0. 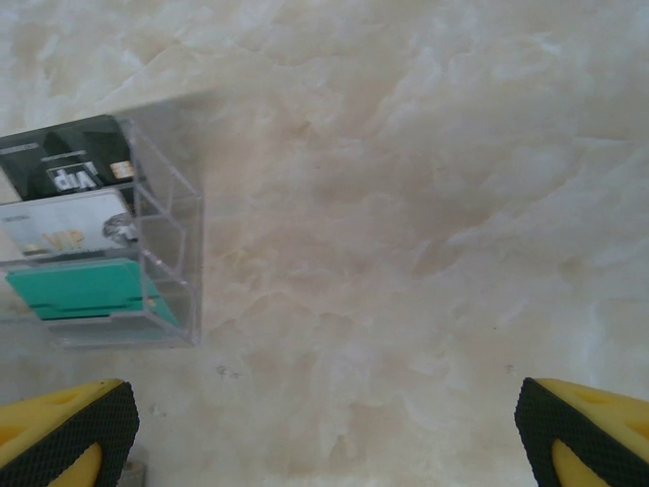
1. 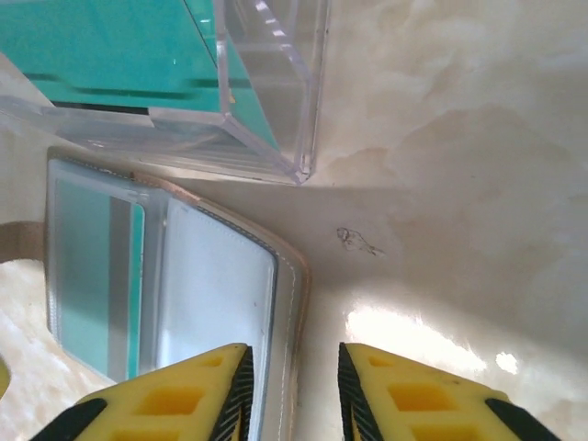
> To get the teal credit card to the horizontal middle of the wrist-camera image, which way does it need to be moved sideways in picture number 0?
right
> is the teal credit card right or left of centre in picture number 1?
left
